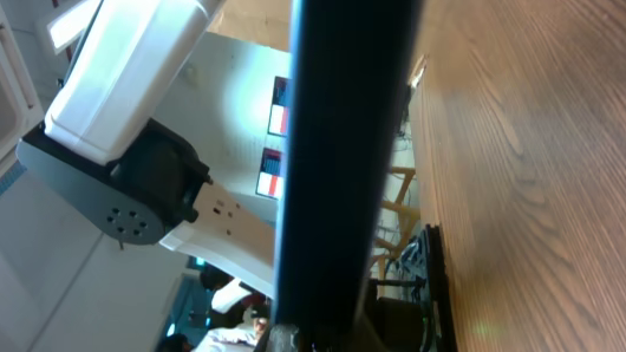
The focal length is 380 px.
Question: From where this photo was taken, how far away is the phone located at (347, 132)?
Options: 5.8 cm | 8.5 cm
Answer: 5.8 cm

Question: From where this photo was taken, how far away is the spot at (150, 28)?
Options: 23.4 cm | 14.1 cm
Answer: 23.4 cm

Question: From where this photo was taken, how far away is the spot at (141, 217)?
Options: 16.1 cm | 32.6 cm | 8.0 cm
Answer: 32.6 cm

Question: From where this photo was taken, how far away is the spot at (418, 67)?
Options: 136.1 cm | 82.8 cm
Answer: 82.8 cm

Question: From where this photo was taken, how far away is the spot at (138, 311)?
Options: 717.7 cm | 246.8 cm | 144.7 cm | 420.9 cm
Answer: 420.9 cm

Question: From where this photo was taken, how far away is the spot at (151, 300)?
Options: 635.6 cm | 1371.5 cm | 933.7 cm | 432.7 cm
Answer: 432.7 cm

